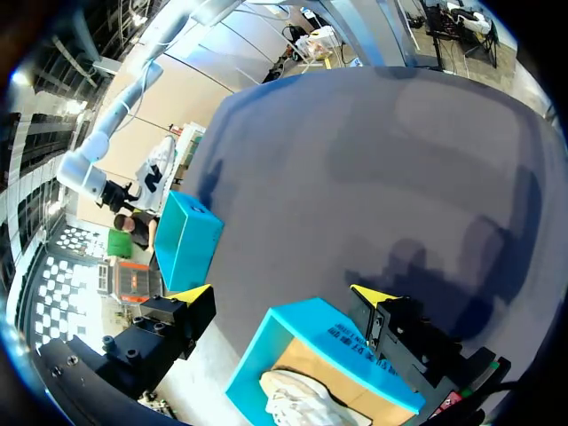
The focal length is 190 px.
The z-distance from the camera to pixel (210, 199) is 74.2 centimetres.
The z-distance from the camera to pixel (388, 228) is 30.2 centimetres.
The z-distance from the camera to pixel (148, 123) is 159.7 centimetres.
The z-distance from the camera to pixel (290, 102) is 56.1 centimetres.
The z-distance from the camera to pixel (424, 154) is 27.2 centimetres.
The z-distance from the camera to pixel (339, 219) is 37.0 centimetres.
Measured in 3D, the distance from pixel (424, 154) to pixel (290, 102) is 46.9 centimetres.
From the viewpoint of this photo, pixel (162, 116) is 165.9 centimetres away.
